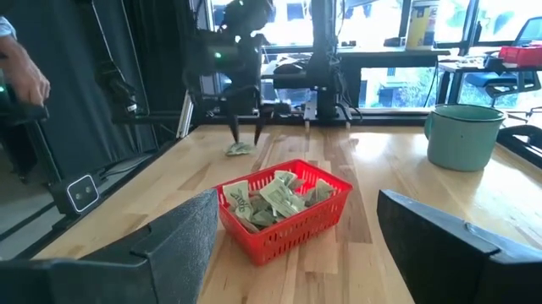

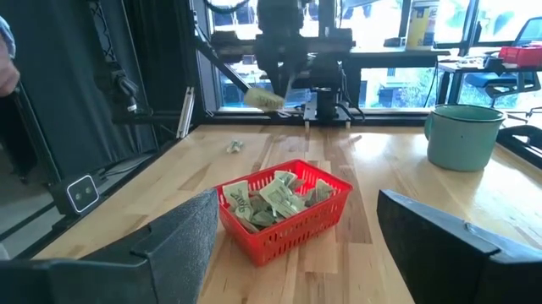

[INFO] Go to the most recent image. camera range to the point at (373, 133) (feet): 2.2
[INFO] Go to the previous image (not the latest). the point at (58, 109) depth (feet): 6.6
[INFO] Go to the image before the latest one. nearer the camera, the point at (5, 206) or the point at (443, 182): point at (443, 182)
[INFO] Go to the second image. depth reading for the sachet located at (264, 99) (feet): 1.3
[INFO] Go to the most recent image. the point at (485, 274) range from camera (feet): 0.2
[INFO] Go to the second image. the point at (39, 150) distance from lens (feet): 6.6
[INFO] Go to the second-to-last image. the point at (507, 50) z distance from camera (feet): 6.7
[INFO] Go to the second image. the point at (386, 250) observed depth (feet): 1.0
